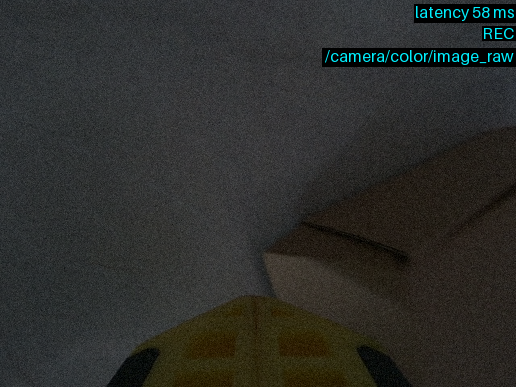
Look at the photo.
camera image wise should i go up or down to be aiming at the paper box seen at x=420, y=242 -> up
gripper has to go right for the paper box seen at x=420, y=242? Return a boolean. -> True
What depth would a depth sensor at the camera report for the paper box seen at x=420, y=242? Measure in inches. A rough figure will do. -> 4
